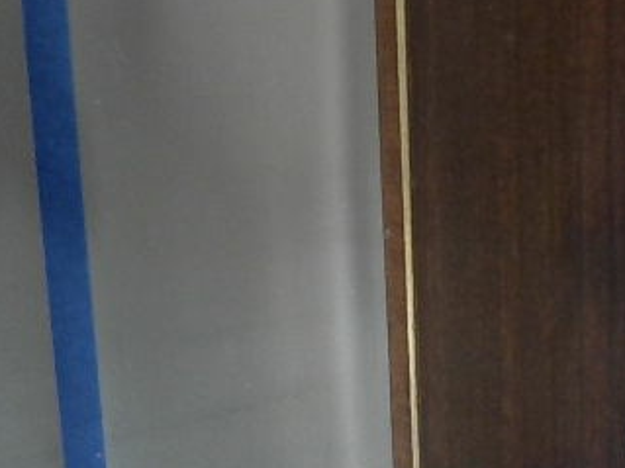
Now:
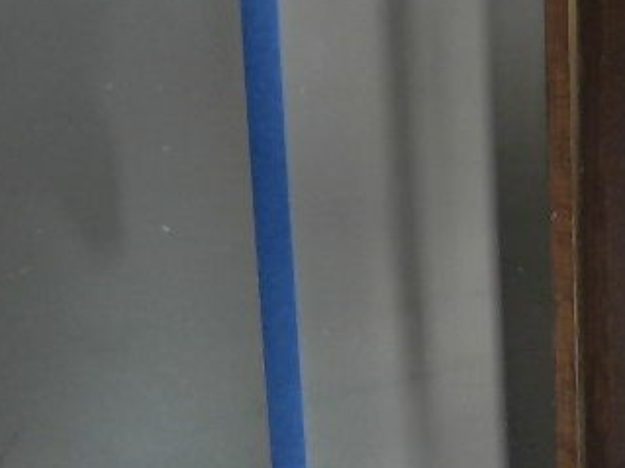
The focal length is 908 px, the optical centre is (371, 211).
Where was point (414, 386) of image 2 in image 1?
[234, 419]
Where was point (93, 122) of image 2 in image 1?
out of view
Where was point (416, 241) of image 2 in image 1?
[234, 264]
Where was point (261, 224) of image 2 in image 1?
[52, 248]
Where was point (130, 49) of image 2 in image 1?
out of view
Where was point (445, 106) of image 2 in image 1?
[265, 119]
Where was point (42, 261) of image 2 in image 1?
out of view
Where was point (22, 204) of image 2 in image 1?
out of view
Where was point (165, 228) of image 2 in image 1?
out of view
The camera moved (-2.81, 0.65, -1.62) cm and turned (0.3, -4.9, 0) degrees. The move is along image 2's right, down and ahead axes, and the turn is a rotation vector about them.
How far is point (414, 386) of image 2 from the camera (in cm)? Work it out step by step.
Match in image 1: (234, 419)
Lens distortion: small
With the camera's turn undone = (234, 419) rotated by (-0.3, 4.9, 0) degrees = (312, 422)
Disparity in x = 312 − 414 = -102 px
Pixels from centre = 312 − 371 = -59 px
Depth = (focal length × move right − pixels from centre × move ahead) / disparity = (908 × (-2.81) − (-59) × (-1.62)) / (-102) = (-2551.48 − 95.58) / (-102) = -2647.06 / (-102) = 26.0 cm
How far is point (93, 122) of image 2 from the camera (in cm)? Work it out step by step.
Match in image 1: out of view, so can't triangulate
Estimated depth ≈ 21.7 cm
